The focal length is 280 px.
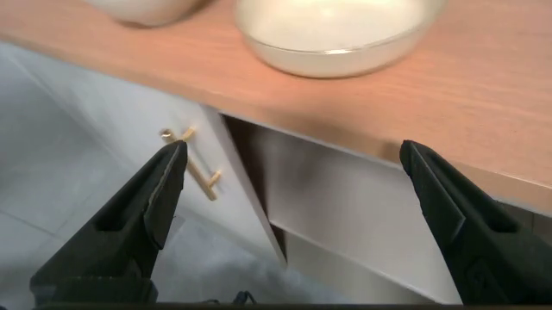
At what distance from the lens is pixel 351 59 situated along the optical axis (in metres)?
0.19

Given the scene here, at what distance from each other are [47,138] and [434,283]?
0.73 meters

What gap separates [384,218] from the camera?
49.0 cm

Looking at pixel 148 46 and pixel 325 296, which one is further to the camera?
pixel 325 296

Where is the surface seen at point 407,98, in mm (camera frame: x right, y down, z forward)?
(89, -37, 188)

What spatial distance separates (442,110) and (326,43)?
0.365ft

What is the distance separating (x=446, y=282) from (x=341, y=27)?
1.297 ft

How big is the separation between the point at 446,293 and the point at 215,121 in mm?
405

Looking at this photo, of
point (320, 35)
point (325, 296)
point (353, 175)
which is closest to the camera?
point (320, 35)

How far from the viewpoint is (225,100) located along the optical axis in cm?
21.6

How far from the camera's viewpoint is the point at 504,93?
0.593ft

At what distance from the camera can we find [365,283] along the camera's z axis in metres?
0.69

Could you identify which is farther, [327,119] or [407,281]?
[407,281]

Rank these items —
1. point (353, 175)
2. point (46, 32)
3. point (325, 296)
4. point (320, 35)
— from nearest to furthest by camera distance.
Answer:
point (320, 35) < point (46, 32) < point (353, 175) < point (325, 296)

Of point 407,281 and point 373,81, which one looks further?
point 407,281

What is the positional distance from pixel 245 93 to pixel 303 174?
1.219 ft

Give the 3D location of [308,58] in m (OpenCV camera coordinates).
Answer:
(0.023, -0.065, 0.195)

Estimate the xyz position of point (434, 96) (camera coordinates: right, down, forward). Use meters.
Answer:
(0.106, -0.038, 0.187)

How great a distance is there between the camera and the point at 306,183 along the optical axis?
0.55 m

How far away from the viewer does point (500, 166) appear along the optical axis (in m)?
0.15

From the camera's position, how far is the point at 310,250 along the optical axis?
74.9 cm

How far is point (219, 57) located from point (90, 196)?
23.30 inches

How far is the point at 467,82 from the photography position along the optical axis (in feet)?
0.63
